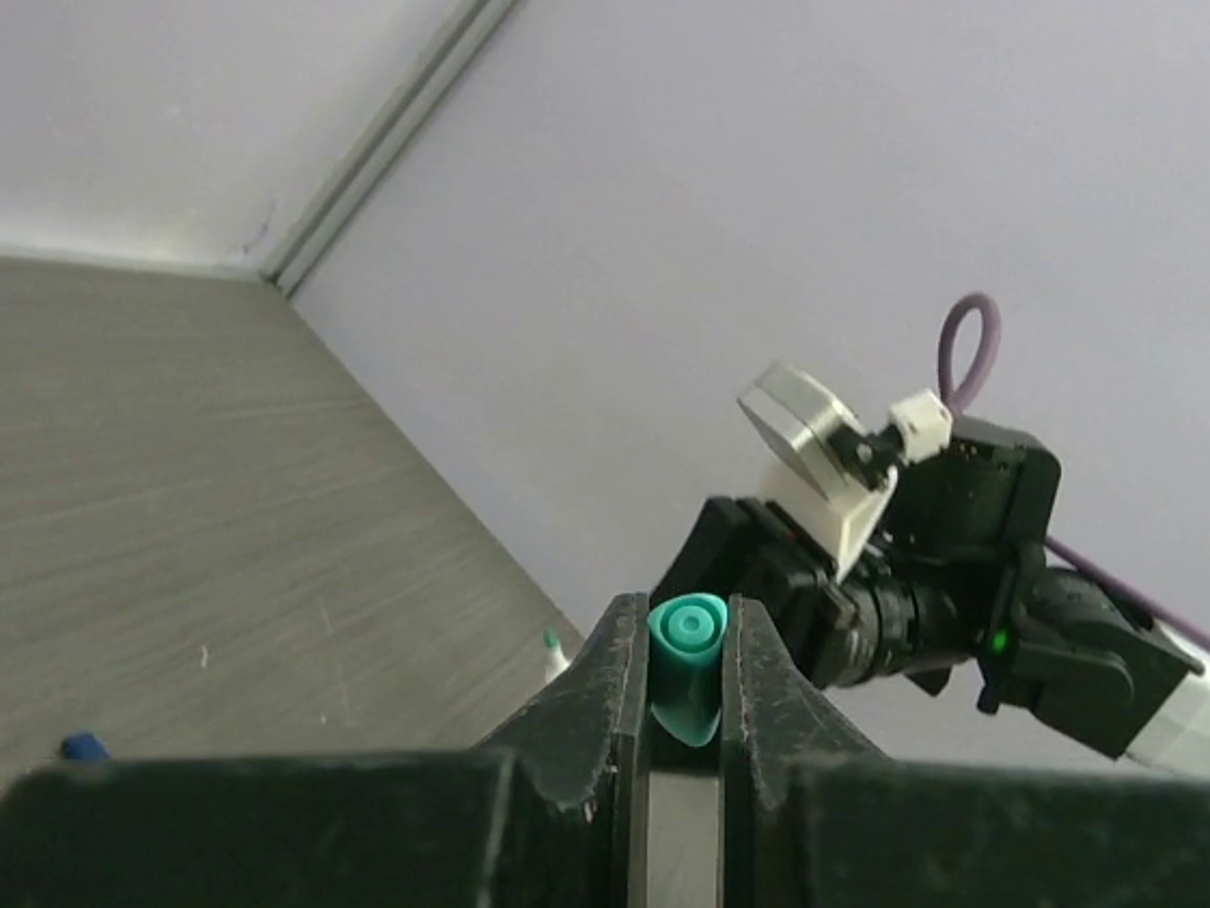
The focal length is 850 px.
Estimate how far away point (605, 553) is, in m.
0.800
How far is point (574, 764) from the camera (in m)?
0.077
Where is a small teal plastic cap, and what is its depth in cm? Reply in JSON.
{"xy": [686, 626], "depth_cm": 12.8}
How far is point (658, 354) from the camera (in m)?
0.750
